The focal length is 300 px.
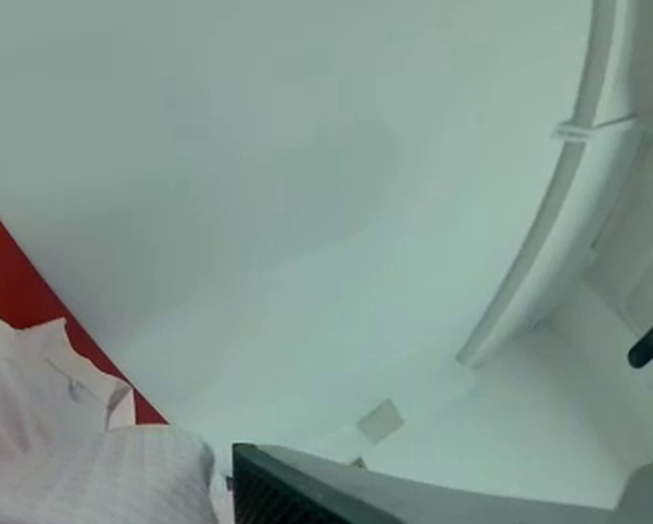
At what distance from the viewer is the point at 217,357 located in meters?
0.575

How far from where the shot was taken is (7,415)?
0.121 m

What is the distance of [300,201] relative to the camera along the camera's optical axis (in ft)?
1.528

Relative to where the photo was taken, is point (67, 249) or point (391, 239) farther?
point (391, 239)

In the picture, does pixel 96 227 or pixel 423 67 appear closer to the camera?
pixel 96 227

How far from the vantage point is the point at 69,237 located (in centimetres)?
28.0

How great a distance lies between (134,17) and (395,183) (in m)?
0.462

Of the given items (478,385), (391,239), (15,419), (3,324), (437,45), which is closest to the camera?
(15,419)

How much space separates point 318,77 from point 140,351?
50.6cm

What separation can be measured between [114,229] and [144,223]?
1.57 inches

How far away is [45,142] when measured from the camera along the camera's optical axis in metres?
0.216

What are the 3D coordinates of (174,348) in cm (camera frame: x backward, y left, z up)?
(-49.2, 26.9, -15.9)

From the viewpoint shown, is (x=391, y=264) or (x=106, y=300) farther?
(x=391, y=264)

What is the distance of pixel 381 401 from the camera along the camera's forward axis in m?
1.460

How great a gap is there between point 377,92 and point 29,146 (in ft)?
1.459

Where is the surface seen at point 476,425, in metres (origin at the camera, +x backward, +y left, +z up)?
(-1.583, -0.870, -0.851)

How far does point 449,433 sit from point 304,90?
5.737 feet

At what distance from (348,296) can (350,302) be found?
0.091 ft

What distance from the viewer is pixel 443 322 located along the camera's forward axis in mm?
1180

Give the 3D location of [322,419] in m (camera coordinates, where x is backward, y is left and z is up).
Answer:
(-1.192, -0.013, -0.645)

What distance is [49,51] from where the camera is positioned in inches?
7.05

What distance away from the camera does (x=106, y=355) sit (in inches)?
15.88

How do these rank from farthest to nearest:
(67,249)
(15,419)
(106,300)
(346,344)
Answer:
(346,344) > (106,300) > (67,249) > (15,419)
